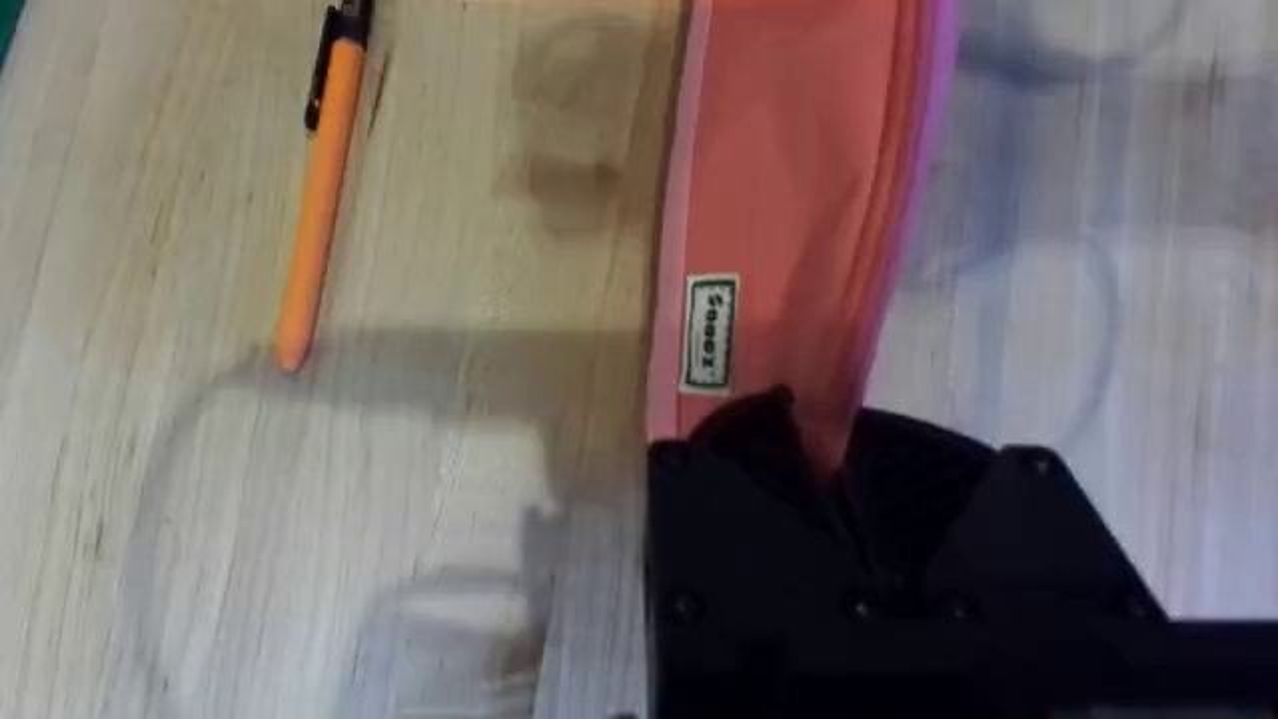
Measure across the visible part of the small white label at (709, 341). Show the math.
Actual size: about 3.4 cm
Edge pixels: (706, 393), (713, 273)
Apparent size = sqrt((713 - 706)^2 + (393 - 273)^2) = 120 px
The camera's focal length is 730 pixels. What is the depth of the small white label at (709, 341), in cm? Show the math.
Distance from the camera = focal length * actual size / apparent size = 730 * 3.4 / 120 = 20.7 cm
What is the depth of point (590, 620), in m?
0.252
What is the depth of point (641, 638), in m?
0.254
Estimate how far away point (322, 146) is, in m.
0.247
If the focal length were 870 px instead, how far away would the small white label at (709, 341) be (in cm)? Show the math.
Distance from the camera = focal length * actual size / apparent size = 870 * 3.4 / 120 = 24.6 cm
